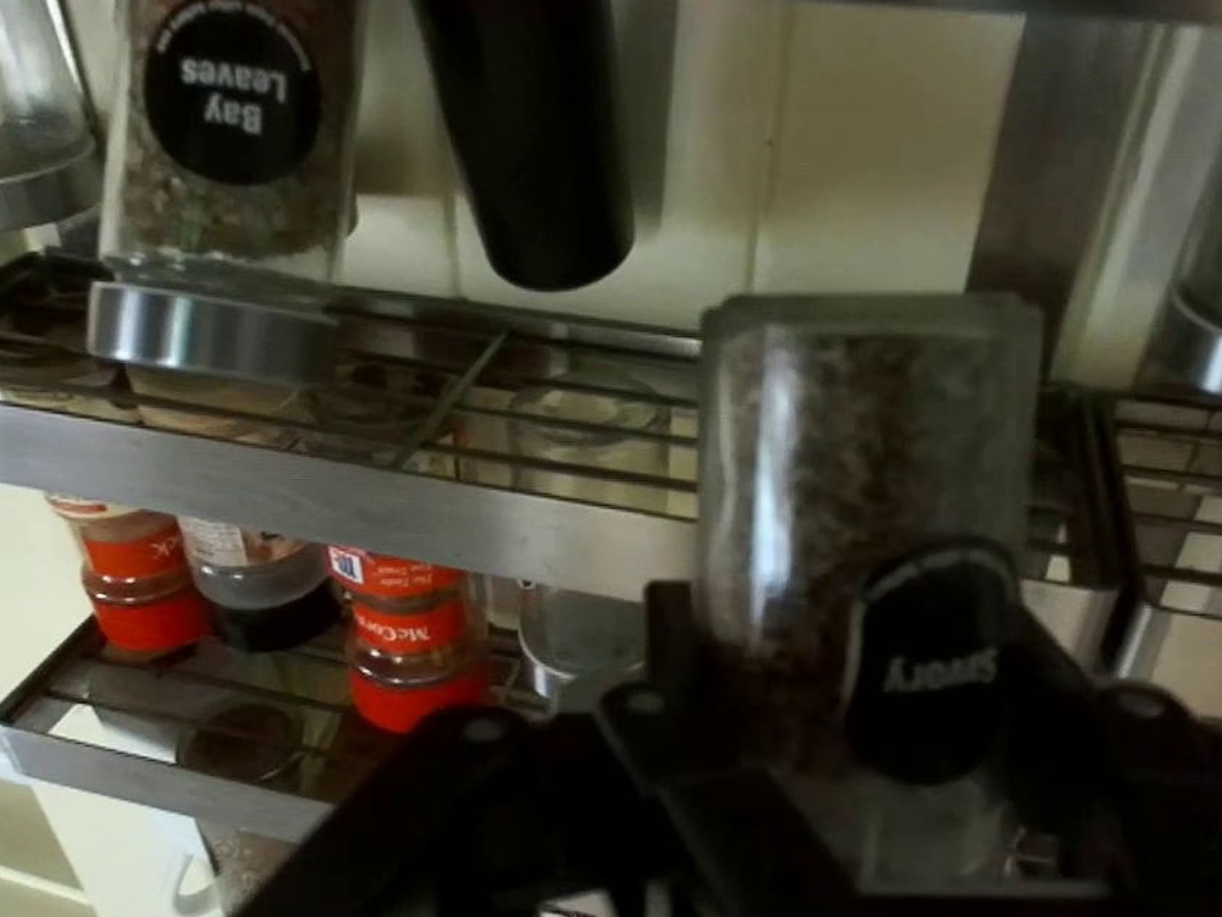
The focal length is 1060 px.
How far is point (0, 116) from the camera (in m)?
0.268
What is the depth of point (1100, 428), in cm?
25.5
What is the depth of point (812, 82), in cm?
23.8
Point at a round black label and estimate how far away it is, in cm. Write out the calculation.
Location: (229, 74)
Opposite edges: (144, 92), (320, 92)
Size in the image = 320 - 144 = 176 px
Actual size ≈ 2.9 cm
Distance from the camera = focal length · actual size / size in the image = 1060 · 2.9 / 176 = 17.5 cm
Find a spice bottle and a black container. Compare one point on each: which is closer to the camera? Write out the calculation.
Spice bottle: pixel (415, 636), depth ≈ 30.8 cm
Black container: pixel (525, 69), depth ≈ 20.8 cm
Depths: 20.8 < 30.8
Closer to the camera: black container
